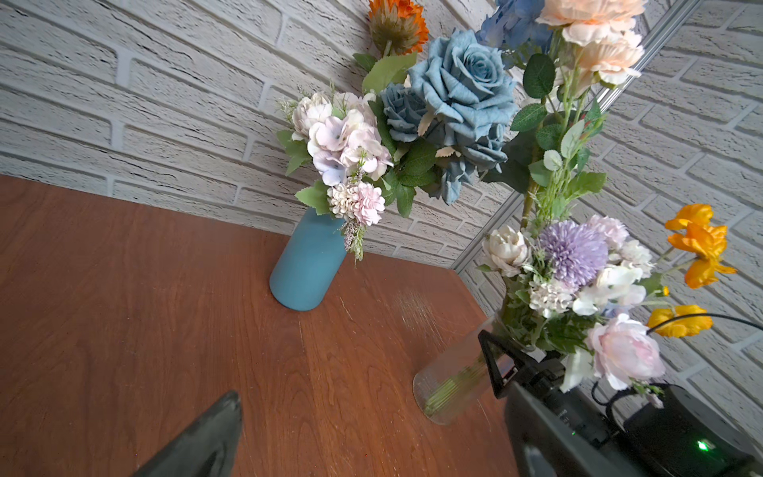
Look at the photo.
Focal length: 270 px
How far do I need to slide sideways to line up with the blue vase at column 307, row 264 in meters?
Around 0.099 meters left.

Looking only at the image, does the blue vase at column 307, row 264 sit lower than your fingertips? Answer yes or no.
No.

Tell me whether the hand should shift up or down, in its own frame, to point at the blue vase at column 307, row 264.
Move the gripper down.

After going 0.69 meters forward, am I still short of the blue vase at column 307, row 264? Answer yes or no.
no

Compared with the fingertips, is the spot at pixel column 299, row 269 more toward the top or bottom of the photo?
The spot at pixel column 299, row 269 is closer to the top edge than the fingertips.

